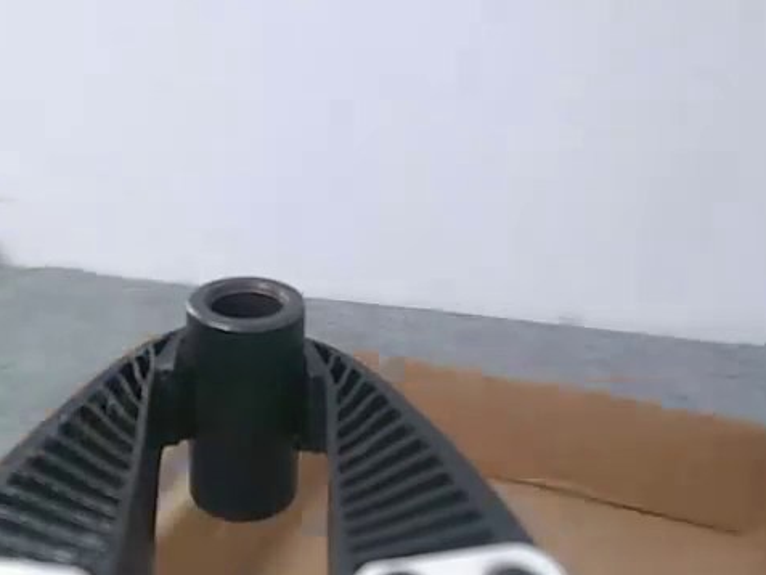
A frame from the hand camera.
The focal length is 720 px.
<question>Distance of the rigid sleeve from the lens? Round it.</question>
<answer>4 inches</answer>
